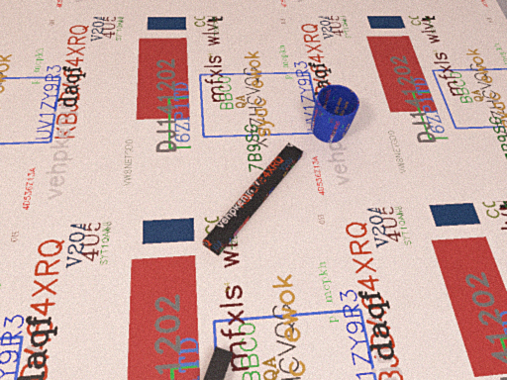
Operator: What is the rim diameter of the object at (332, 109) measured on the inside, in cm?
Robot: 3.9 cm.
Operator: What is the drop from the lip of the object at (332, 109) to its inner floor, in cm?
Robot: 4.4 cm.
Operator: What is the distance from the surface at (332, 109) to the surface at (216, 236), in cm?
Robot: 19.6 cm.
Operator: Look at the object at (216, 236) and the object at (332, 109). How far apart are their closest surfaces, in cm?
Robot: 2.9 cm.
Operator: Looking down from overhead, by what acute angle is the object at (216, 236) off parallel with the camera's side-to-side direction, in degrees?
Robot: 54°.
